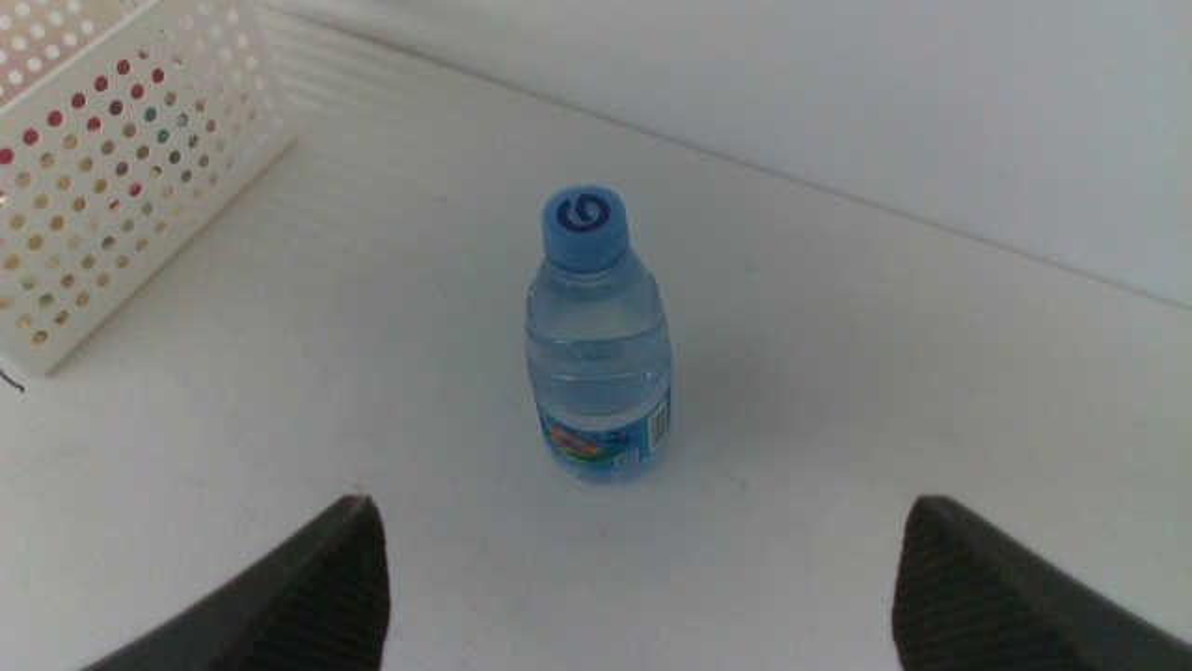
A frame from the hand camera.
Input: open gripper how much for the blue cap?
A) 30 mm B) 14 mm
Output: A
